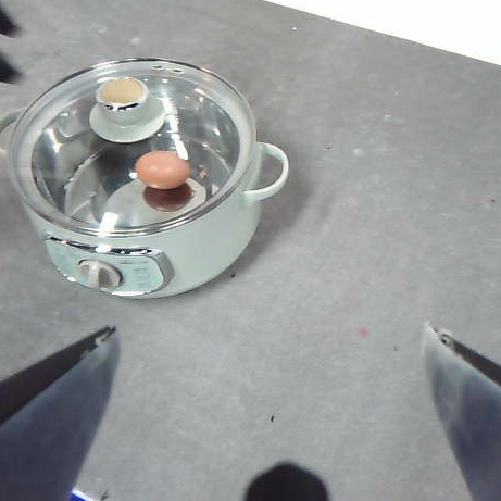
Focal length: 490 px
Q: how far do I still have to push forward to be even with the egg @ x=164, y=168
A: About 14.7 in, forward only.
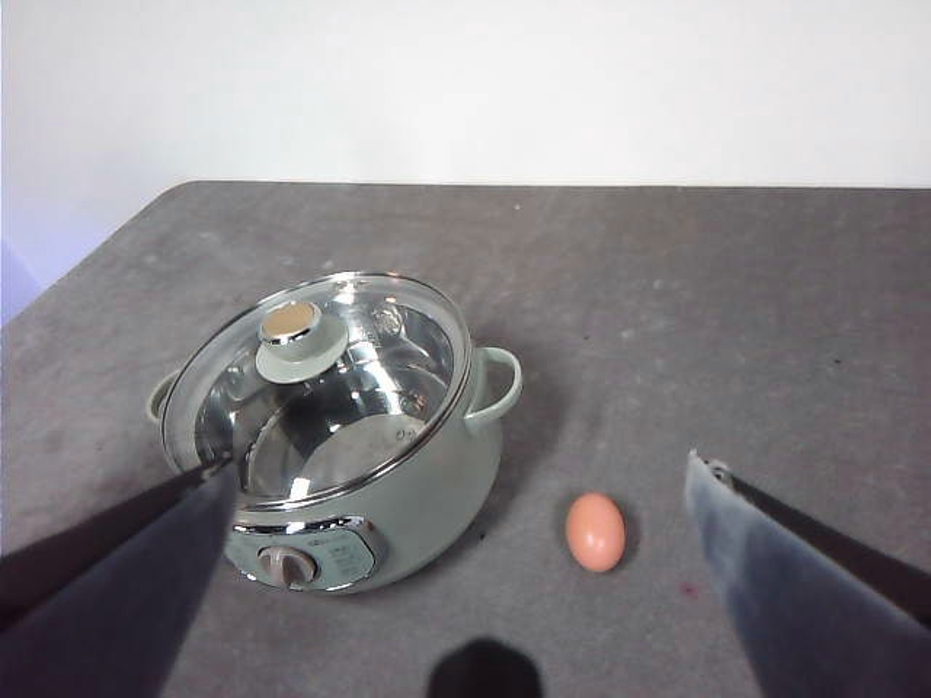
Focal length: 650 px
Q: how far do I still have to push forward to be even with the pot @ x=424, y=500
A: About 10.4 in, forward only.
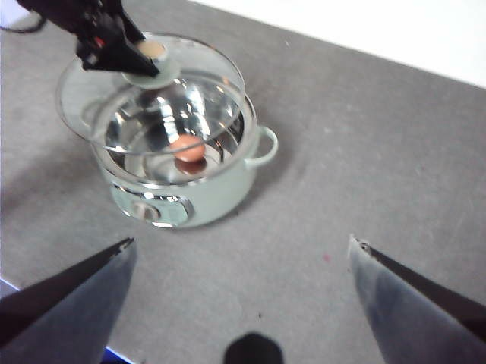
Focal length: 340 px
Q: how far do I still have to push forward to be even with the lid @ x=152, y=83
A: About 16.2 in, forward only.
